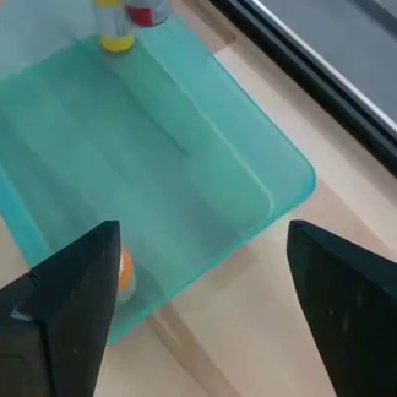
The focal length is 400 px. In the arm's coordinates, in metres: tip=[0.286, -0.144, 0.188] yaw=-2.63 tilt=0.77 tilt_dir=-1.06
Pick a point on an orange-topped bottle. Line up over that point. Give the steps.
Orange-topped bottle: pixel (107, 4)
Spot straight below the gripper: (191, 311)
Error right in the image ≈ -0.066 m
Error up in the image ≈ 0.219 m
Image right, in the arm's axes = (cos(yaw), sin(yaw)) = (cos(-2.63), sin(-2.63)) = (-0.872, -0.490)
Image up, in the arm's axes = (-sin(yaw), cos(yaw)) = (0.490, -0.872)
Move = error right * image right + error up * image up = -0.066 * (-0.872, -0.490) + 0.219 * (0.490, -0.872) = (0.165, -0.159) m
Target = tip + move = (0.286, -0.144) + (0.165, -0.159) = (0.451, -0.303) m
Length of the move = sqrt(0.165^2 + (-0.159)^2) = 0.229 m
Lined up to begin with (within 0.02 m)? 0.229 >= 0.02, so no
